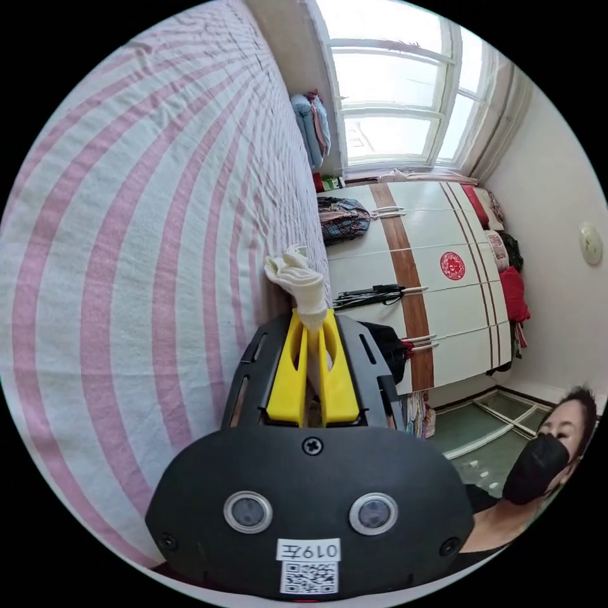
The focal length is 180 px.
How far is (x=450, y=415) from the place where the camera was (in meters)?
2.349

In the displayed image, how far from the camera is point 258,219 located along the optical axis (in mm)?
287

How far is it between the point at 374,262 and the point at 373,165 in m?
2.084

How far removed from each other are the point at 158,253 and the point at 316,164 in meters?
2.299

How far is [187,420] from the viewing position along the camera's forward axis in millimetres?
95

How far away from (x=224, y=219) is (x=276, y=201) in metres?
0.270

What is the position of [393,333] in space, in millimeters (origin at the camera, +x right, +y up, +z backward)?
(1021, -303, -1923)

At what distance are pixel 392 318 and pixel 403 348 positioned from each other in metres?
0.399

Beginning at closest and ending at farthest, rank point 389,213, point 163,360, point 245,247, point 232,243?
point 163,360, point 232,243, point 245,247, point 389,213

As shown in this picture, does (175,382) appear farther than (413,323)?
No

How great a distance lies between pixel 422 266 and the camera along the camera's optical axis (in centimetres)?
207.2

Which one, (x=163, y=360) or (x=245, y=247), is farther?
(x=245, y=247)

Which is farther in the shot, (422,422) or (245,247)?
(422,422)

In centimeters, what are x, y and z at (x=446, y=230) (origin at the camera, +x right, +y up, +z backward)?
(212.7, 116.4, -204.5)

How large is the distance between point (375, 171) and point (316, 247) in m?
2.977

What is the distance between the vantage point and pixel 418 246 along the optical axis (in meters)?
2.115

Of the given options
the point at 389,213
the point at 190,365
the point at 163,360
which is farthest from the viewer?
the point at 389,213

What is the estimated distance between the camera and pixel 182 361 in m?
0.107

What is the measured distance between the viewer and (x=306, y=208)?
36.74 inches

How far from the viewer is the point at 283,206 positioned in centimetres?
47.2

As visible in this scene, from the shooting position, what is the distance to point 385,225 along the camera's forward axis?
2260mm

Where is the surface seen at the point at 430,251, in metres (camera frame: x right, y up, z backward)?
(1.736, 0.776, -2.068)

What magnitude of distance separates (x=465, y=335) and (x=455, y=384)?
130.7 cm
